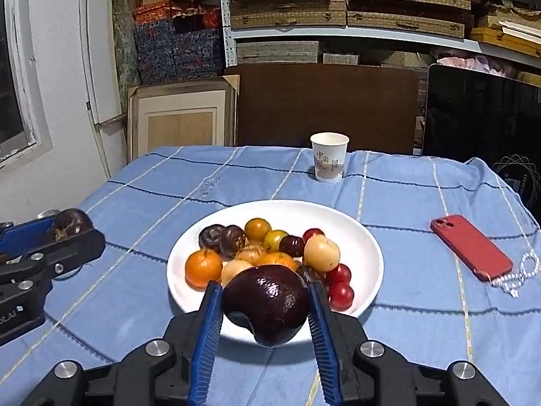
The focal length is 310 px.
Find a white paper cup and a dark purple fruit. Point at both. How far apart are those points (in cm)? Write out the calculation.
White paper cup: at (327, 145), depth ≈ 55.0 cm
Dark purple fruit: at (265, 299), depth ≈ 10.4 cm
Difference in the image plane ≈ 18.6 cm
Depth difference = 55.0 − 10.4 = 44.6 cm
Straight-line distance = √(difference in the image plane² + depth difference²) = √(18.6² + 44.6²) = 48.3 cm
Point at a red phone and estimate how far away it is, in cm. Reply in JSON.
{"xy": [471, 246], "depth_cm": 38.7}
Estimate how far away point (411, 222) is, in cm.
46.5
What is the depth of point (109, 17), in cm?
128.6
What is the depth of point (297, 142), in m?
1.414
